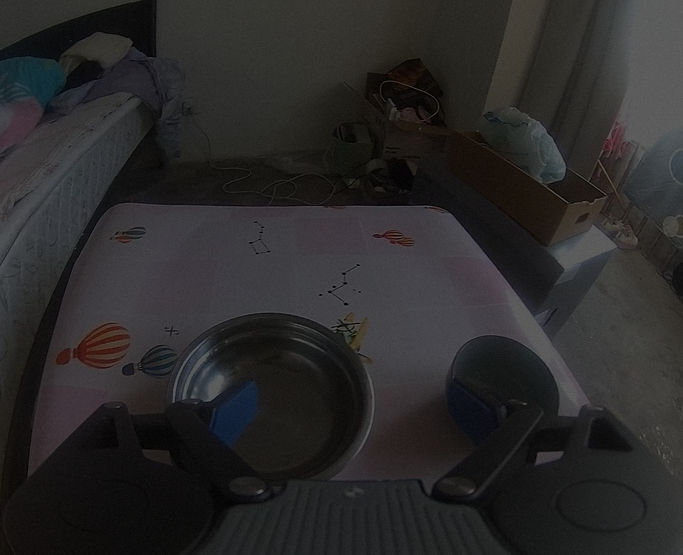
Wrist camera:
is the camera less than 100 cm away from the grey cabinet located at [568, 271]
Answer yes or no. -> Yes
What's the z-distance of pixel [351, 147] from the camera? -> 149.1 cm
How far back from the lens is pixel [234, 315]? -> 38.3 cm
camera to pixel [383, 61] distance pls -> 152.9 cm
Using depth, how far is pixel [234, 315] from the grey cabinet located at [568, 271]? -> 71.3 cm
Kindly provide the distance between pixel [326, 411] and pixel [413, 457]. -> 8.9 cm
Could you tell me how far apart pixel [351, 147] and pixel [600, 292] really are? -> 131.4 cm
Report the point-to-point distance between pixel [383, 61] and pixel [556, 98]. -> 86.3 cm
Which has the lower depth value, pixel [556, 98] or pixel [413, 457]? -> Pixel [413, 457]
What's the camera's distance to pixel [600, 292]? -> 130.7 cm
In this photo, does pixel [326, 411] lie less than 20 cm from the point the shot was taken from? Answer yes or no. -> No
